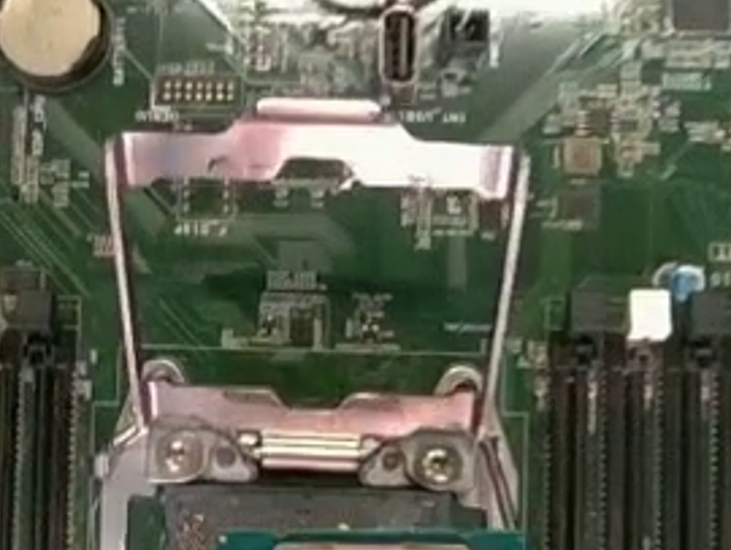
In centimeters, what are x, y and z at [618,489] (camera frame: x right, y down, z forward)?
(4.5, 3.9, 19.7)

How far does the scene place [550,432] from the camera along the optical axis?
0.649 feet

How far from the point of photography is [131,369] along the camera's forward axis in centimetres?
19.6

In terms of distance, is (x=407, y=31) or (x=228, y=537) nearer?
(x=228, y=537)

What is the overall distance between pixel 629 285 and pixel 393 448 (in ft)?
0.17

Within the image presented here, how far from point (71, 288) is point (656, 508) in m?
0.11

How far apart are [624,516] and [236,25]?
0.12m

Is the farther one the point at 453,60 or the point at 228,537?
the point at 453,60

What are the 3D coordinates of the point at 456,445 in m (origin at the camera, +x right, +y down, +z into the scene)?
(0.016, 0.030, 0.194)

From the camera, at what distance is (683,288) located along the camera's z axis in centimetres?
19.9

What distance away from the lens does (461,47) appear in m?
0.20

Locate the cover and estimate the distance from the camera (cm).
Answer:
(383, 153), 19.8 cm

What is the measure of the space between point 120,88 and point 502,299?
0.268ft

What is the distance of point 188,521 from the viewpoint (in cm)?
19.3

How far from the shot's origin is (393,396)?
19.7 cm

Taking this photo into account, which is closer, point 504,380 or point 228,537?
point 228,537

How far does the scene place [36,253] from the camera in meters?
0.20

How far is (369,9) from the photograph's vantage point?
203mm
